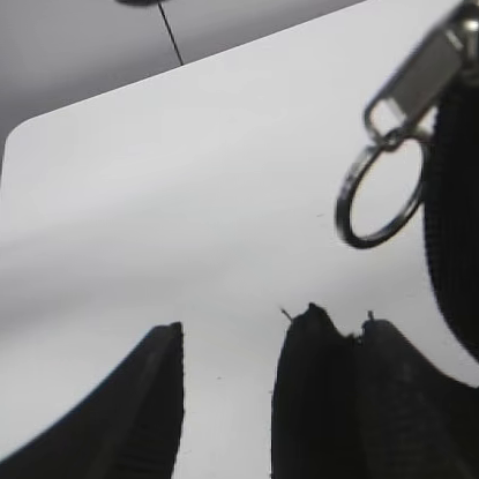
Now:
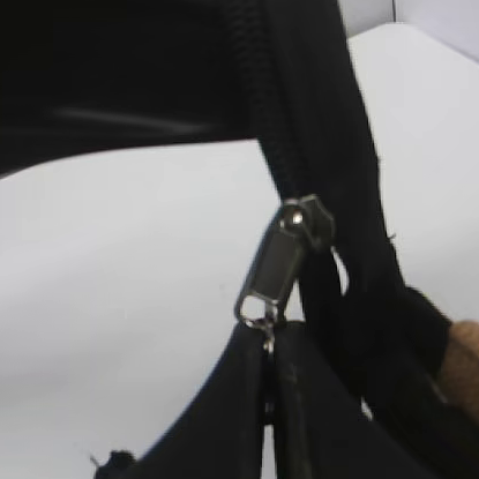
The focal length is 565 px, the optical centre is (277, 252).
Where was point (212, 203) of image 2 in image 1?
[312, 133]
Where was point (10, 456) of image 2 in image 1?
[109, 355]
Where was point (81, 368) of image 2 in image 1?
[176, 282]
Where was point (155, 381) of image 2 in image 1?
[248, 301]
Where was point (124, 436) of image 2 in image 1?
[216, 349]
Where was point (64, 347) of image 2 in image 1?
[160, 261]
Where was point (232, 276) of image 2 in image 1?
[330, 207]
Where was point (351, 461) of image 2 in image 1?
on the gripper
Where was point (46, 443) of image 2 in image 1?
hidden
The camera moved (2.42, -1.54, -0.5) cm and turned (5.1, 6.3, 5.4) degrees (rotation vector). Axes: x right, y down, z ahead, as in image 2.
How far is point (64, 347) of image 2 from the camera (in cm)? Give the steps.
In image 1: (160, 261)
Lens distortion: small
With the camera's turn undone = (160, 261) rotated by (-5.1, -6.3, -5.4) degrees = (96, 327)
Parallax in x = 96 − 64 = 32 px
Pixels from centre = 96 − 277 = -181 px
Depth = (focal length × move right − pixels from centre × move ahead) / parallax = (565 × 2.42 − (-181) × (-0.5)) / 32 = (1367.3 − 90.5) / 32 = 1276.8 / 32 = 39.9 cm
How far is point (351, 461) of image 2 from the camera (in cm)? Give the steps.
In image 1: it moves with the camera, so can't triangulate
Estimated depth ≈ 7.1 cm
